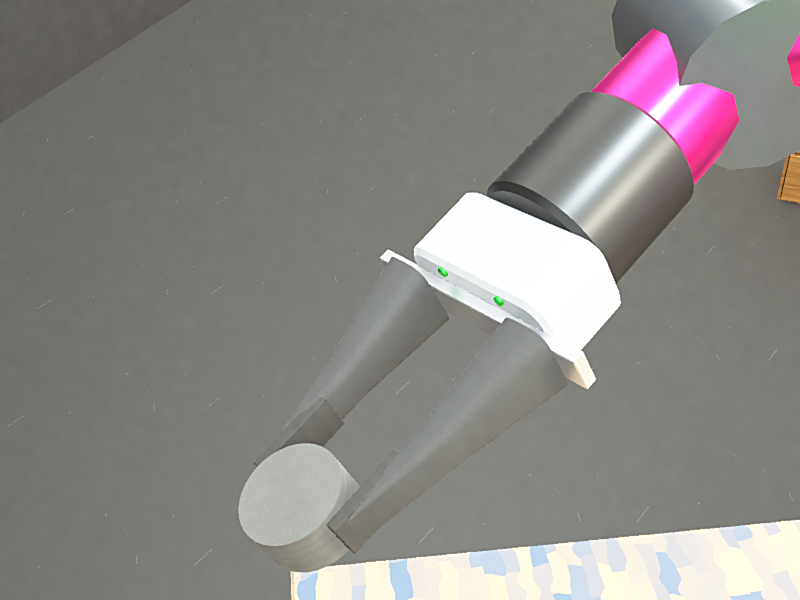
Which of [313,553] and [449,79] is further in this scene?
[449,79]

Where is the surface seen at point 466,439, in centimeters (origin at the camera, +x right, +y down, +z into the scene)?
(2.6, 5.4, 41.5)

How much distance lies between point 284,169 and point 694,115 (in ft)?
7.481

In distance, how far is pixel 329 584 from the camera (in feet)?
1.944

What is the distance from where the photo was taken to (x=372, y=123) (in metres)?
2.865

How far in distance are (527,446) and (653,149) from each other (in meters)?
1.498

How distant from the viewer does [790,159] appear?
2443 mm

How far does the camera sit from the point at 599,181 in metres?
0.438

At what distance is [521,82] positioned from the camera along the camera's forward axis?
3.037 metres

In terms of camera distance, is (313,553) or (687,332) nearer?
(313,553)

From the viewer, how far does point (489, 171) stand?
104.51 inches

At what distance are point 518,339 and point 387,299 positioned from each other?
70 mm

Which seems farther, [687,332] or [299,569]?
[687,332]

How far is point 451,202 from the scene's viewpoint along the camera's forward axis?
254.6 centimetres

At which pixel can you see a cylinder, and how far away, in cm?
[296, 506], 41.5 cm

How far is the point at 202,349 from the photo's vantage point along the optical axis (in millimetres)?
2136

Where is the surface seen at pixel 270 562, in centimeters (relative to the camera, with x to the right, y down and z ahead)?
(-20.5, 41.6, 171.3)

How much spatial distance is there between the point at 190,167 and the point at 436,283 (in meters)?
2.327
